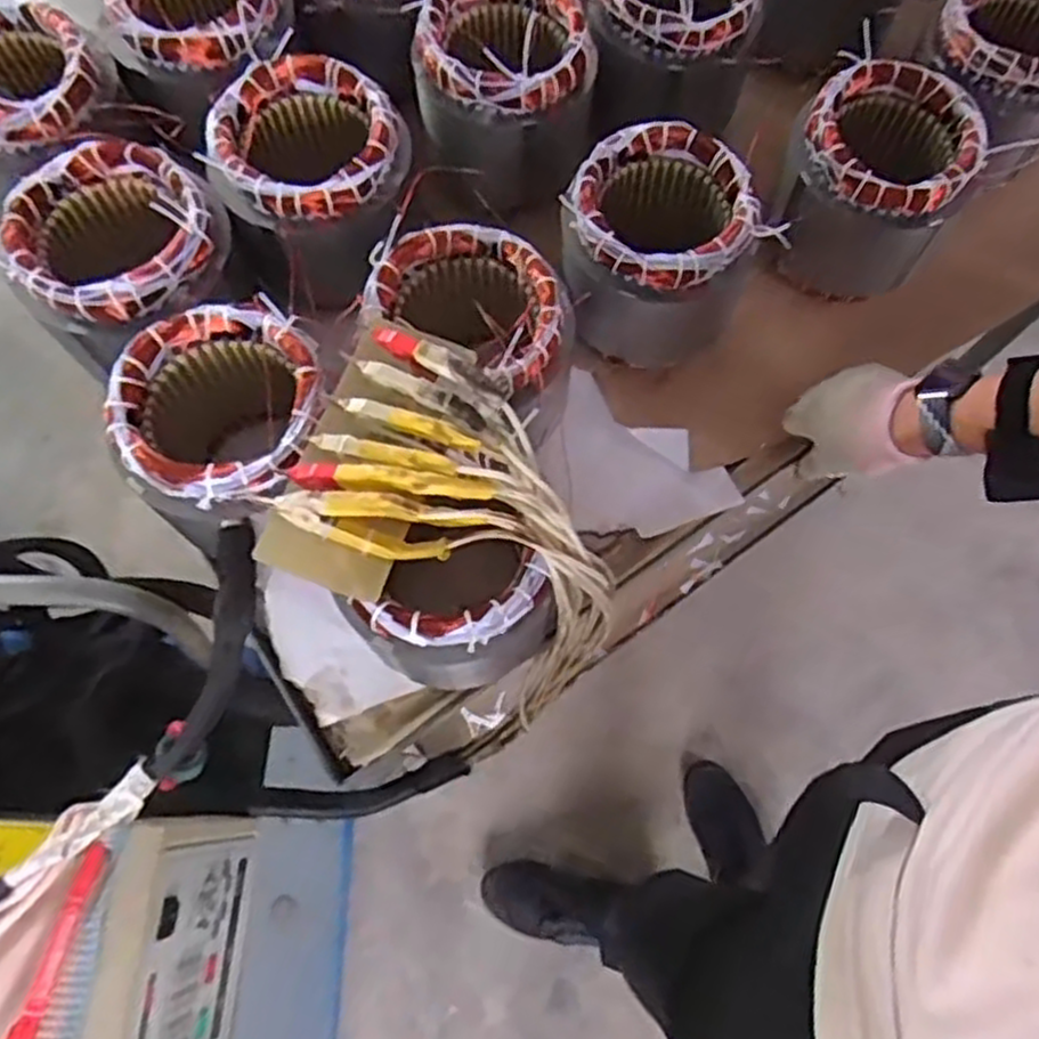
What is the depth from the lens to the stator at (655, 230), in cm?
71.1
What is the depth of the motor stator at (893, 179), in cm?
74.8
